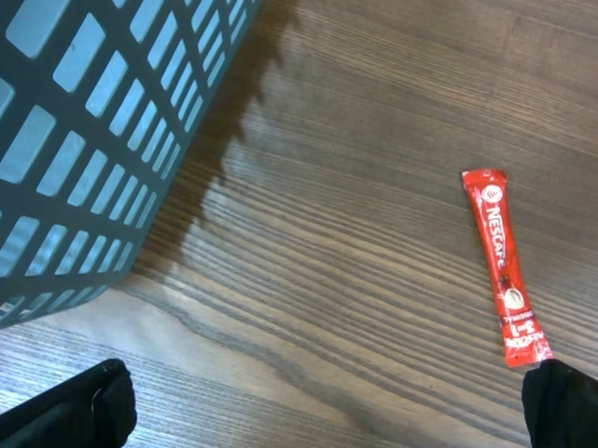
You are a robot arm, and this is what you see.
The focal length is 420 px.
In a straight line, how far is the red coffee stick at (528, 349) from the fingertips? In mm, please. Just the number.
270
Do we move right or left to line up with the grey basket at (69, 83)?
left
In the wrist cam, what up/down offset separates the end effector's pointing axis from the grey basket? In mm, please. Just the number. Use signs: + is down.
-55
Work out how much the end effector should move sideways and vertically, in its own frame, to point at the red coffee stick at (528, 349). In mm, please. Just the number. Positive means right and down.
(146, 145)
